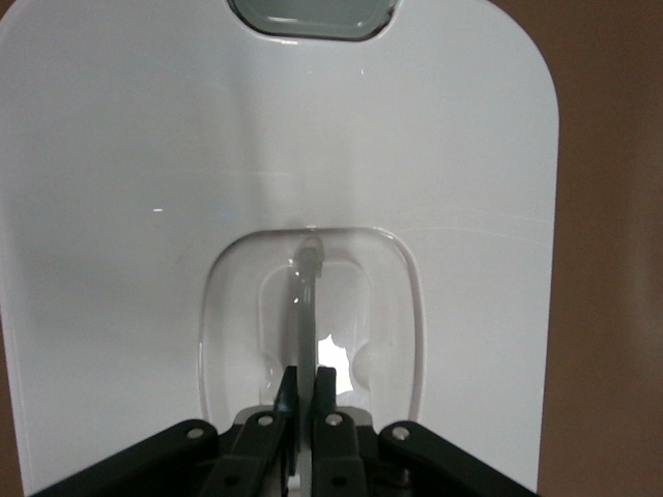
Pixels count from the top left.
the point at (314, 287) camera distance: 0.166 metres.
the point at (403, 462) camera depth: 0.103 metres.
the point at (347, 469) distance from lens: 0.090 metres.
sensor-to-point at (574, 273) distance: 0.373 metres.
the point at (516, 123) z-depth: 0.174 metres.
the point at (207, 211) z-depth: 0.153 metres.
distance camera to the point at (377, 38): 0.158 metres.
